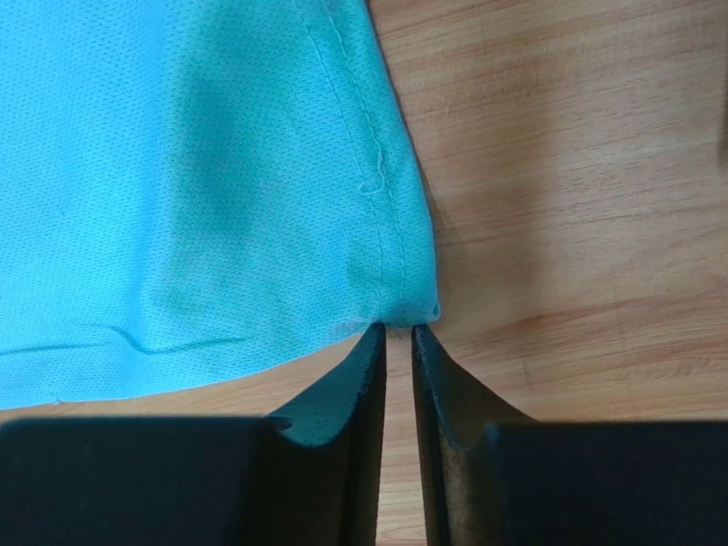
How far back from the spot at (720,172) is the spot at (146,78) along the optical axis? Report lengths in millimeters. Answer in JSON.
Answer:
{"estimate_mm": 27}
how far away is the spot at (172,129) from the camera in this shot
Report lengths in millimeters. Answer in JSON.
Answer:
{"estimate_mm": 139}
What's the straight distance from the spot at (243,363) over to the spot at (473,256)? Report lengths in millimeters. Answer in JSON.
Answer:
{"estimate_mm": 89}
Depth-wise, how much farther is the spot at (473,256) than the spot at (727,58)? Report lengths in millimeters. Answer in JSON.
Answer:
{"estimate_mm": 36}
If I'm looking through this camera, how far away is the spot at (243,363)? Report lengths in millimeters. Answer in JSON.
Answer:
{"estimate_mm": 173}
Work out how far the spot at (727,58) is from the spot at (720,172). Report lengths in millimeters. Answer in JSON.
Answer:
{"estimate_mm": 26}
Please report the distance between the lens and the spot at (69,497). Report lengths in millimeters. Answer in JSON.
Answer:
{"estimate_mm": 32}
